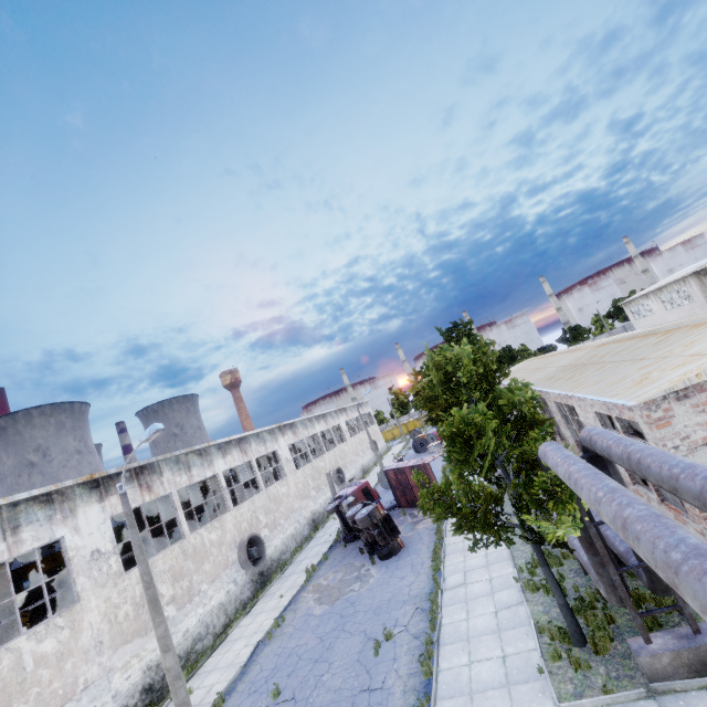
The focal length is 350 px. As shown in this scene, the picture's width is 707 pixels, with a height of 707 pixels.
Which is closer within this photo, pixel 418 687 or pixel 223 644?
pixel 418 687

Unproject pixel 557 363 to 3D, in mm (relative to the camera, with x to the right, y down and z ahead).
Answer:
(16567, 853, 28734)

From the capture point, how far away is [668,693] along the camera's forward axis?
743 cm

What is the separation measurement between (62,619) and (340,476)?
28638mm

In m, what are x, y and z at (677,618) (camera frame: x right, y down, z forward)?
(8.25, 6.73, 8.99)

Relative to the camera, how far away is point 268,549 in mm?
25156

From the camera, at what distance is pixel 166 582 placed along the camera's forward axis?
17.5 meters

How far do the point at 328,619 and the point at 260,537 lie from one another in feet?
30.8

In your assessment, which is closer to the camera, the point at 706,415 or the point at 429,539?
the point at 706,415

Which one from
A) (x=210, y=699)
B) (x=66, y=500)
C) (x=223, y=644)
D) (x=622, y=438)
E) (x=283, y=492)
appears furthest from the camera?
(x=283, y=492)

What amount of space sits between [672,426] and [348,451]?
131 ft

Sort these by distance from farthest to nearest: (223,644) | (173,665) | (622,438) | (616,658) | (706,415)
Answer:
(223,644) → (173,665) → (706,415) → (616,658) → (622,438)

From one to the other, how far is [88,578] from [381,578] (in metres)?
12.9

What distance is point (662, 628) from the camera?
29.1 feet

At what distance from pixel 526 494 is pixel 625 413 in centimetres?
601

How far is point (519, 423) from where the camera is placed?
389 inches

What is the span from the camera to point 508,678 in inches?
366

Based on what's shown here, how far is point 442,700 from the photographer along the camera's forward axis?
31.1 ft

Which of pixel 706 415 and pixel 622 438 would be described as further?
pixel 706 415

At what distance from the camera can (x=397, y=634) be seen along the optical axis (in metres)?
13.0

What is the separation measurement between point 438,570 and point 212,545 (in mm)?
13234

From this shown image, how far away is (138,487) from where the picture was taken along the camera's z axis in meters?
18.3

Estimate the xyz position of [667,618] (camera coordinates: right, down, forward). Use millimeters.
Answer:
(8099, 6818, 9109)
